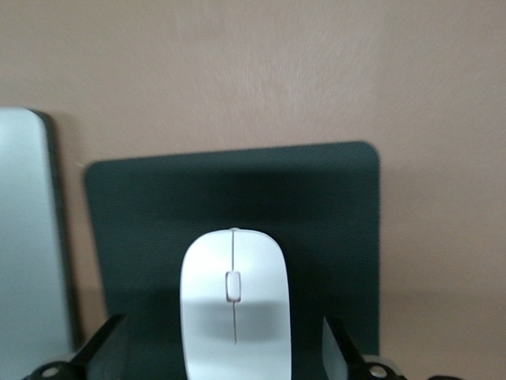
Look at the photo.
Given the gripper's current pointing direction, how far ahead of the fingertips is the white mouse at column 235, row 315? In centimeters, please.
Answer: 0.9 cm
